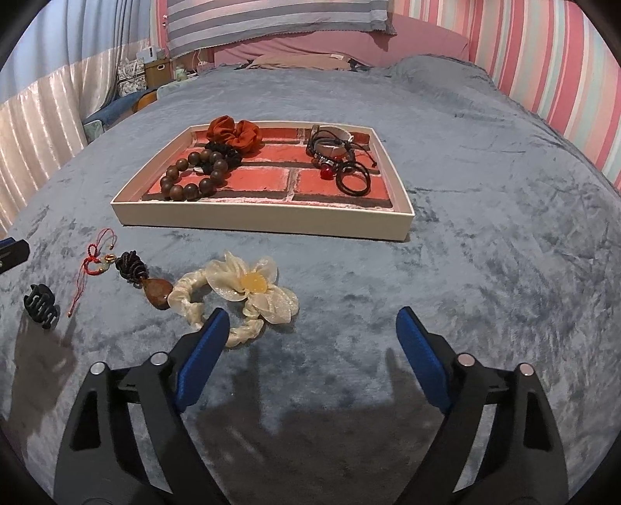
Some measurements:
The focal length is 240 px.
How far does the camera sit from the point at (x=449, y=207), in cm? 27.6 centimetres, roughly.
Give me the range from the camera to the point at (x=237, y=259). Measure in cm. About 17.0 centimetres from the camera.
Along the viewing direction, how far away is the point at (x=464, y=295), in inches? Estimated at 7.3 inches.
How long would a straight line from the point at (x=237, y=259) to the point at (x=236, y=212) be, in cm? About 5.8 centimetres apart.
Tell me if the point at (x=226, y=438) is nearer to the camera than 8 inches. yes
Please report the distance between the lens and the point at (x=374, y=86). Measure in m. It's 0.839 metres away.
